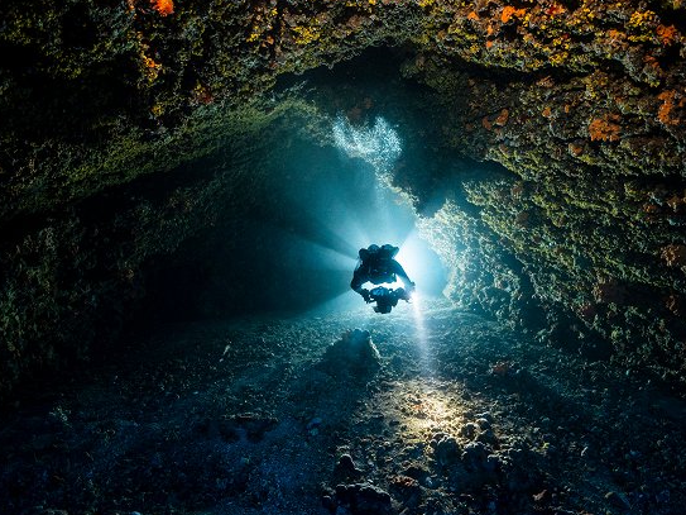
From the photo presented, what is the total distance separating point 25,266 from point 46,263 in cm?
22

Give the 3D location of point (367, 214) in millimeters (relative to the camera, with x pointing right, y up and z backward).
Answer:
(556, 969, -9443)

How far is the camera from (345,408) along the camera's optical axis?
4592mm

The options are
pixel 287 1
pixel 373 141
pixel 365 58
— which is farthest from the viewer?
pixel 373 141

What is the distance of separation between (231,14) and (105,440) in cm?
391

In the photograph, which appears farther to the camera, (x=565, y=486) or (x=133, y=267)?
(x=133, y=267)

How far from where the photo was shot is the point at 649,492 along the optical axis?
326 cm

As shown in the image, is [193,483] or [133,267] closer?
[193,483]

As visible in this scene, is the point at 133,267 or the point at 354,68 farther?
the point at 133,267

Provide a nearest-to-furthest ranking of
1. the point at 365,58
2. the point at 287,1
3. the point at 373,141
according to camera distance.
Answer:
the point at 287,1 < the point at 365,58 < the point at 373,141

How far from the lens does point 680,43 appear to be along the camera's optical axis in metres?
2.50

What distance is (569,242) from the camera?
4.39 metres

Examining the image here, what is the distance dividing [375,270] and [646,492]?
3.38m

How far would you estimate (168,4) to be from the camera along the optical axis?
2641mm

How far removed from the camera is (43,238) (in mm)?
4210

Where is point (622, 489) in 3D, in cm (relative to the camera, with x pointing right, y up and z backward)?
(233, -193, -334)

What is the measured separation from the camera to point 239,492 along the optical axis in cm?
351

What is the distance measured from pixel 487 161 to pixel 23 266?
193 inches

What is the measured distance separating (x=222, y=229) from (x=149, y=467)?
158 inches

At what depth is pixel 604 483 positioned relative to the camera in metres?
3.40

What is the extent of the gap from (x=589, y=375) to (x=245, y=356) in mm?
4377

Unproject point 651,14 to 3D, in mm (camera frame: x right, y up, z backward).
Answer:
(1876, 1474, -2483)

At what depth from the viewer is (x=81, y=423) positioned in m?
4.33
